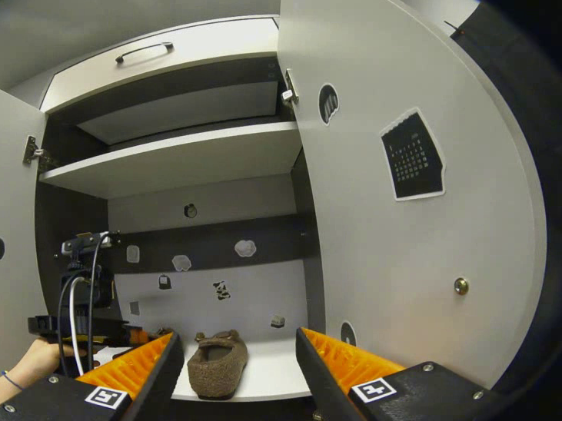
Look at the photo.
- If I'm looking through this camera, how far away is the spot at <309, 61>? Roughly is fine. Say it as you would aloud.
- Nine inches.
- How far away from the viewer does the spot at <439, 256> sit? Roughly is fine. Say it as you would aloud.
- Four inches.
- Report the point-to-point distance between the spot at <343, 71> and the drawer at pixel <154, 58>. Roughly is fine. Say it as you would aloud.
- Sixteen inches.
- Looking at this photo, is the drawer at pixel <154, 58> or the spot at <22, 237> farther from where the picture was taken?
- The drawer at pixel <154, 58>.
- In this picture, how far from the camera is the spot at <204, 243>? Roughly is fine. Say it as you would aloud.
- Twenty-three inches.
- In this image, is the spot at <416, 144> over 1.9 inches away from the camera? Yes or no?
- Yes.
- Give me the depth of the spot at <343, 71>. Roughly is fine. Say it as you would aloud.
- Seven inches.
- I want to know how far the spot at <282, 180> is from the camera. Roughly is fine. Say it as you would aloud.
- Twenty-four inches.
